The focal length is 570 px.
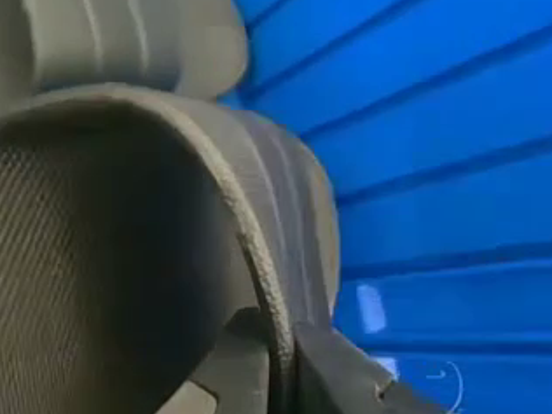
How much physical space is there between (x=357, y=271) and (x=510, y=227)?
0.074 m

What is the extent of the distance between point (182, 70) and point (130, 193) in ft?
0.401

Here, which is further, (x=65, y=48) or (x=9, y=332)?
(x=65, y=48)

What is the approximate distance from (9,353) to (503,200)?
0.167 m

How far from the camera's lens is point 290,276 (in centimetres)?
10.3

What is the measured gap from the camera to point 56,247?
129mm

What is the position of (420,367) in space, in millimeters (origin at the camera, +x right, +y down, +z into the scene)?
(60, 67, 241)

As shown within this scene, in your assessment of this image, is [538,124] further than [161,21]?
No

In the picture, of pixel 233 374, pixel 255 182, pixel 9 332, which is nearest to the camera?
pixel 233 374

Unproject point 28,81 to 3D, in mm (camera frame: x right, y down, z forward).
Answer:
(-94, -48, 208)

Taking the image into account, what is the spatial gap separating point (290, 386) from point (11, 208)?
0.076 meters

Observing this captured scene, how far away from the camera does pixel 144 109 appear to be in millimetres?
103

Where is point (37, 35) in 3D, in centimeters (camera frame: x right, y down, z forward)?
(-8.0, -5.8, 18.5)

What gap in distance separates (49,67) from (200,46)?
3.35 inches

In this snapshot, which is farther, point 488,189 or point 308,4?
point 308,4

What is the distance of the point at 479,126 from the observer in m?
0.209

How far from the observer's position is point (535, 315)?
0.665ft

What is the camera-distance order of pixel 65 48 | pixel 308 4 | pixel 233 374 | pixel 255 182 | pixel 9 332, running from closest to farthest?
pixel 233 374 → pixel 255 182 → pixel 9 332 → pixel 65 48 → pixel 308 4

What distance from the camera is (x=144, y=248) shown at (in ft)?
0.454

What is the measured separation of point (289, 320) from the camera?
0.295 feet

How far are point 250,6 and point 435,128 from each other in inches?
4.79

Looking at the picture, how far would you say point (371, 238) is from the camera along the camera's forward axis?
0.252 meters

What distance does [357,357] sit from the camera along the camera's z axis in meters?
0.083
